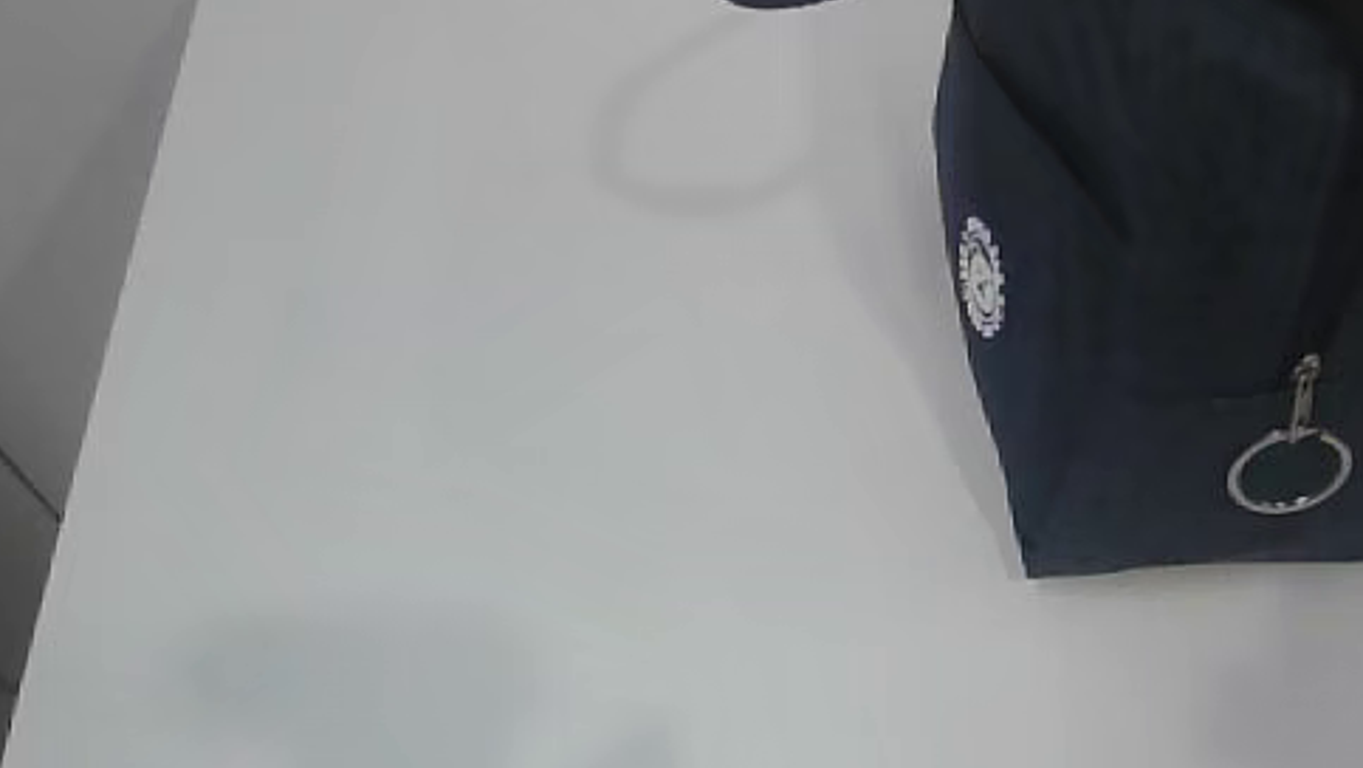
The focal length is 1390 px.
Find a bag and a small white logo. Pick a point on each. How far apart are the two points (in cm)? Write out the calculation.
Bag: at (1257, 170), depth ≈ 29.6 cm
Small white logo: at (980, 261), depth ≈ 40.0 cm
Offset in the image plane ≈ 4.9 cm
Depth offset = 40.0 − 29.6 = 10.4 cm
Total distance = √(offset in the image plane² + depth offset²) = √(4.9² + 10.4²) = 11.5 cm
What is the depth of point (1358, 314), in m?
0.32
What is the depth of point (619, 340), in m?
0.49
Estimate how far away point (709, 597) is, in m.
0.42
